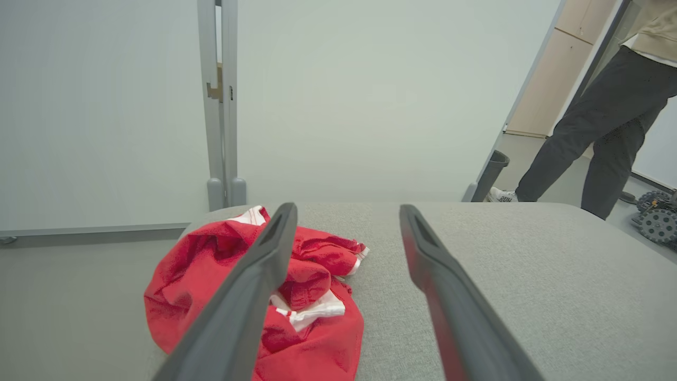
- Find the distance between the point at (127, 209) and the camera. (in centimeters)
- About 75.1 centimeters
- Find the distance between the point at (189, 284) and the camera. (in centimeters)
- About 21.4 centimeters
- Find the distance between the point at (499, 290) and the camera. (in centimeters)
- About 38.4 centimeters
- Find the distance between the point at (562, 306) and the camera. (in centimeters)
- About 37.8 centimeters
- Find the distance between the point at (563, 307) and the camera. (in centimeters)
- About 37.6 centimeters
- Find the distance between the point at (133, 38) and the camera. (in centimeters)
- About 54.5 centimeters
